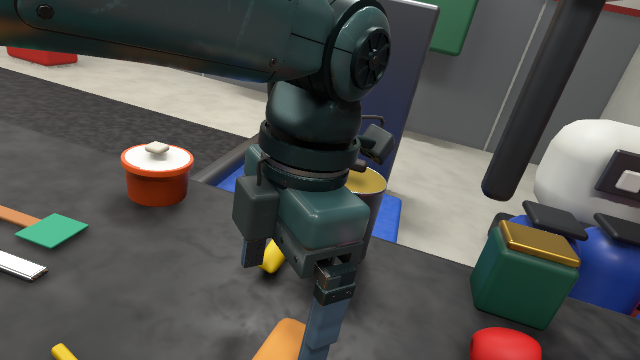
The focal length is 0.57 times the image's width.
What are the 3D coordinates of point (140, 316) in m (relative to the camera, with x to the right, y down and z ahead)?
(-0.171, 0.130, 0.356)

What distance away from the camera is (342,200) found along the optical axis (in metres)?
0.241

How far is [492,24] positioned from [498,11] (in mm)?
133

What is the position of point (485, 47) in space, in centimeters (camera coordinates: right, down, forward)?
(183.2, -146.7, 412.8)

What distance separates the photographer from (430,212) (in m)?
2.790

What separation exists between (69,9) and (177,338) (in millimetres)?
311

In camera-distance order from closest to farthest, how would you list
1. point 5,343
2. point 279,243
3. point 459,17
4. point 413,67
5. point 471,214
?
point 279,243, point 5,343, point 413,67, point 471,214, point 459,17

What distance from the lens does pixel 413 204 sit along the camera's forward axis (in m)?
2.855

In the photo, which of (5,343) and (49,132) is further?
(49,132)

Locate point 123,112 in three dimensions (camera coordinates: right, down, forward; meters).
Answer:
(-1.594, -0.548, 3.025)

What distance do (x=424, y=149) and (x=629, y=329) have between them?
3.772 metres

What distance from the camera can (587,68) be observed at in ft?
12.999

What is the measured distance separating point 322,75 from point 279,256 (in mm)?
284

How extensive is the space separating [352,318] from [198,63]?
33.3 centimetres

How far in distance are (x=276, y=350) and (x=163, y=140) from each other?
265.7 centimetres

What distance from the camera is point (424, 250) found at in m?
2.310

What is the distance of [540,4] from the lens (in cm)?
385.5

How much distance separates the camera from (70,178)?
54.2 cm

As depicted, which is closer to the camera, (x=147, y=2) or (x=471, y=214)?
(x=147, y=2)

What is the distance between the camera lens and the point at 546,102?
0.380 meters

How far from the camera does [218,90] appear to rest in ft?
15.248

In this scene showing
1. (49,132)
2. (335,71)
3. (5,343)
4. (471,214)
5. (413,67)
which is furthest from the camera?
(471,214)

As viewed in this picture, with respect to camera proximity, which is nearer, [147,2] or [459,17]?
[147,2]
